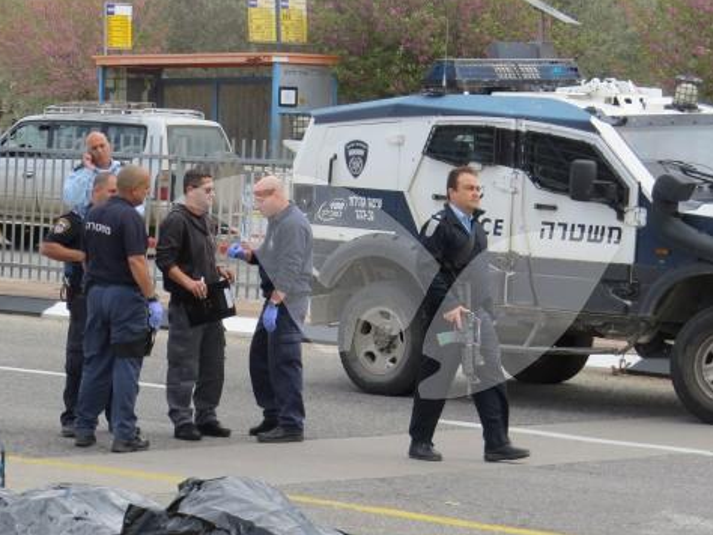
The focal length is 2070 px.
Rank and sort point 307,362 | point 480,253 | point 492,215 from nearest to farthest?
point 480,253 < point 492,215 < point 307,362

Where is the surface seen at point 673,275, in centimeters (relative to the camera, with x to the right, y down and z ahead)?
(223, 6, 1457)

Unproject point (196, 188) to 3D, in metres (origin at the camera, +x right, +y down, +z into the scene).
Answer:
(-1.05, -0.52, 13.62)

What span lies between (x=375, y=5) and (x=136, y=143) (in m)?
21.1

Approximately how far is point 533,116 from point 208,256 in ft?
9.46

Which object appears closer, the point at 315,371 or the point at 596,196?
the point at 596,196

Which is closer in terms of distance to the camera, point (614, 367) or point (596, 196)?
point (596, 196)

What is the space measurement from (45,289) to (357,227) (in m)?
7.63

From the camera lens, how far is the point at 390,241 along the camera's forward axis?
51.7 feet

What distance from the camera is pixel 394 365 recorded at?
620 inches

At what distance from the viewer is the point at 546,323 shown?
1524cm

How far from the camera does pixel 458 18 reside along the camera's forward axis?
48706 mm

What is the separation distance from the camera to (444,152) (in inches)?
614

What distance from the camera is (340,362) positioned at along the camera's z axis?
18015 millimetres

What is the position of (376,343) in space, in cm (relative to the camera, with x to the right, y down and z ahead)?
(16, 58, 1589)

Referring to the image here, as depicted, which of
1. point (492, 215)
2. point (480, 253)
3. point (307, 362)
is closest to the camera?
point (480, 253)

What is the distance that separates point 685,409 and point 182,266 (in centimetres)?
418

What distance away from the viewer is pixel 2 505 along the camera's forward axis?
9507 millimetres

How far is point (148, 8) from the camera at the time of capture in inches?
2567

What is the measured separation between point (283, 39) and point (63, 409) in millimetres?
32741

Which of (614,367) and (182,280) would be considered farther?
(614,367)

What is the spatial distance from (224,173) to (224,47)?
4412 cm

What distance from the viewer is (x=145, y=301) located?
13.3 m
